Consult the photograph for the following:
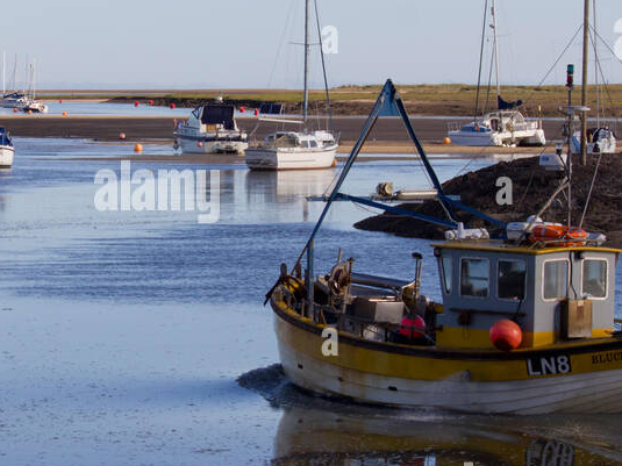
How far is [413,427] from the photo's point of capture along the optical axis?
2531 cm

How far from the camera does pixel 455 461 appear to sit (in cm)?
2292

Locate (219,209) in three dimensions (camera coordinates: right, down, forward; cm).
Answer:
(-431, -109, 7100)

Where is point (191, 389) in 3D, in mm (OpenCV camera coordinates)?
(-2256, 2966, 28471)

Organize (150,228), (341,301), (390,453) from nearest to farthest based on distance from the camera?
(390,453) → (341,301) → (150,228)

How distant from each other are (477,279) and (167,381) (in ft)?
22.5

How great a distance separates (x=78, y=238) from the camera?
2239 inches

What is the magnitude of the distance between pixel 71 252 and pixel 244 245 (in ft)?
21.3

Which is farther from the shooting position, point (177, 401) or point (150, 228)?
point (150, 228)

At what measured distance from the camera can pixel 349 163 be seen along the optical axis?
33208mm

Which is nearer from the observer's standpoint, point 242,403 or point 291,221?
point 242,403

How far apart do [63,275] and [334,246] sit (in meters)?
12.8

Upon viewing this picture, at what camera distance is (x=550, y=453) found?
76.4 feet

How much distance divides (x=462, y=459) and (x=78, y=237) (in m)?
36.2

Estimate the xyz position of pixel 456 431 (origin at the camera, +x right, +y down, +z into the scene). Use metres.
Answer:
(2.34, 3.22, 24.79)

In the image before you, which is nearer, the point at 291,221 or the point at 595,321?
the point at 595,321

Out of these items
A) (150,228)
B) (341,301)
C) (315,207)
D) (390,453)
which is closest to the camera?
(390,453)

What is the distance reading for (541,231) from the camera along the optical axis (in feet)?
83.9

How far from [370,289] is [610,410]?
7.98m

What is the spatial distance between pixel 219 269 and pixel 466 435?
77.9 ft

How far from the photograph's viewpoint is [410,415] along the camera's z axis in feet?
85.1

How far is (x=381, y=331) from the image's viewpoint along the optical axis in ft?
88.8

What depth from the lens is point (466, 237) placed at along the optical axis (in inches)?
1041
